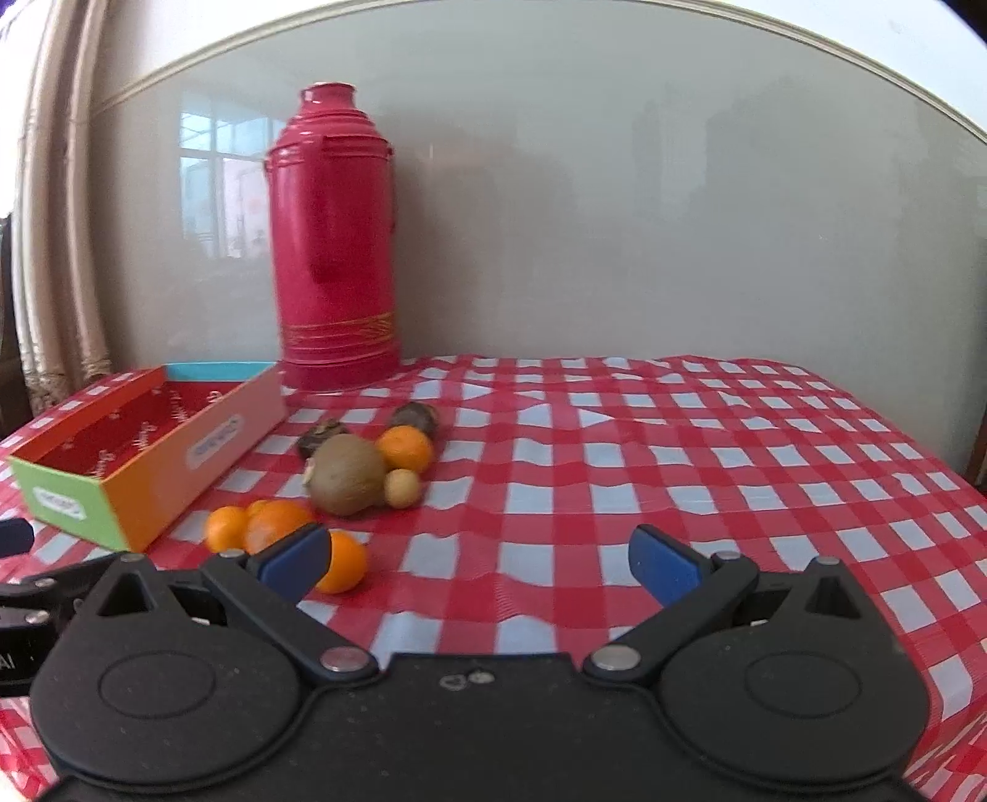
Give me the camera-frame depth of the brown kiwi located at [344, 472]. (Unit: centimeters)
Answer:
The camera sees the brown kiwi located at [344, 472] at a depth of 26.3 cm.
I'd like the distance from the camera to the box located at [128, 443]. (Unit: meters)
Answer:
Looking through the camera, the box located at [128, 443] is about 0.362 m away.
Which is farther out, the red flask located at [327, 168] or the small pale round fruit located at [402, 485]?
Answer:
Between the red flask located at [327, 168] and the small pale round fruit located at [402, 485], the one lying at greater depth is the red flask.
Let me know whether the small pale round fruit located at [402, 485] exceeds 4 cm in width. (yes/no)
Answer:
no
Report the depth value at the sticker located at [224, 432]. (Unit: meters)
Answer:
Along the camera's viewing axis, the sticker located at [224, 432] is 0.321 m out.
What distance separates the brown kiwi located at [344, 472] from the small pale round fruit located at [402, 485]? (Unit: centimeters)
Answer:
The real-world distance between the brown kiwi located at [344, 472] and the small pale round fruit located at [402, 485] is approximately 3.7 cm.
